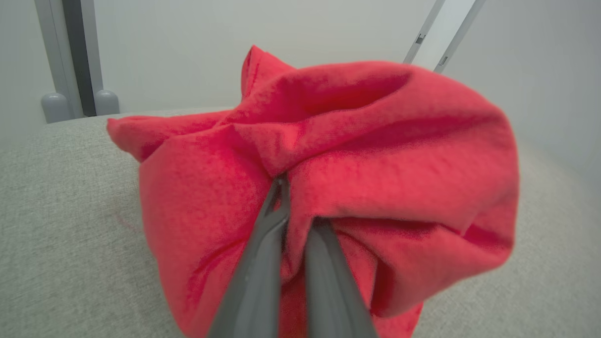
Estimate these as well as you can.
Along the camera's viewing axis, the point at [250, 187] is 9.2 centimeters out.
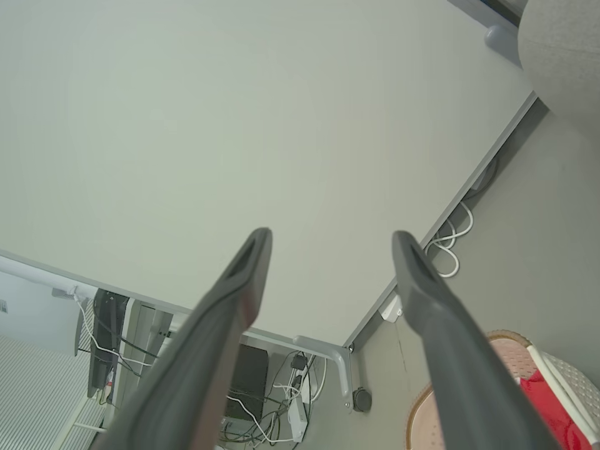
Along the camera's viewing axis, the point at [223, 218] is 78.6 centimeters out.
